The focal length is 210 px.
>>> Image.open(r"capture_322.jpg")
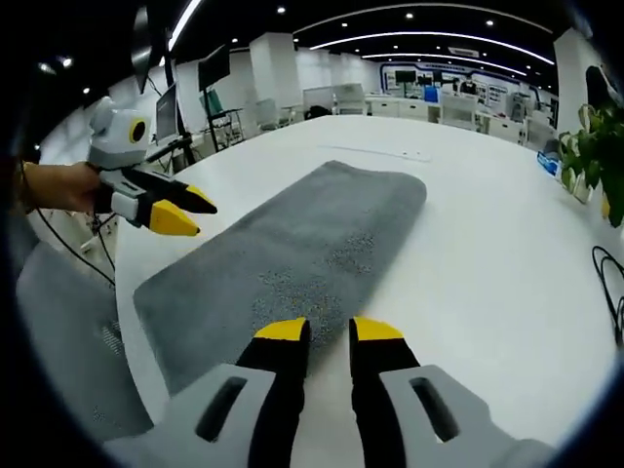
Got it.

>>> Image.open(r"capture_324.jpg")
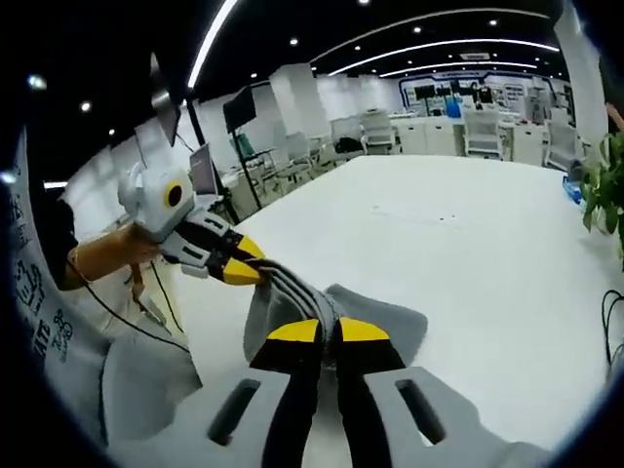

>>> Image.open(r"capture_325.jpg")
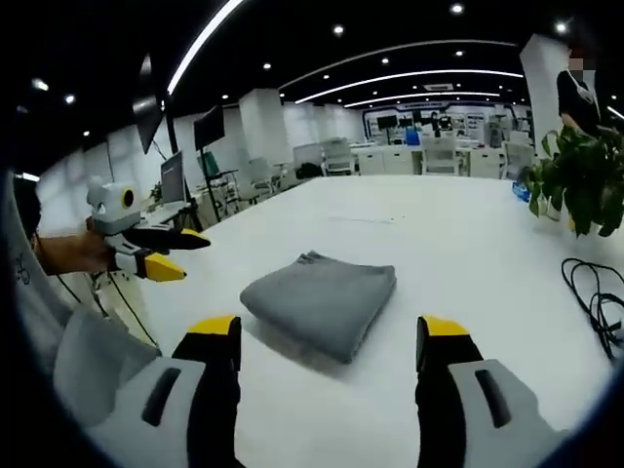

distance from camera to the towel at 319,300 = 253 millimetres
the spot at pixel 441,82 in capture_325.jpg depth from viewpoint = 4184 millimetres
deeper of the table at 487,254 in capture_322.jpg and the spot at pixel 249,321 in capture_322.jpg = the table at 487,254 in capture_322.jpg
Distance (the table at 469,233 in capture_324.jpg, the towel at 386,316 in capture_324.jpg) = 269 millimetres
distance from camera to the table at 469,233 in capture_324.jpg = 370 millimetres
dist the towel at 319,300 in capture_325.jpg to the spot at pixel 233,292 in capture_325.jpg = 212 millimetres
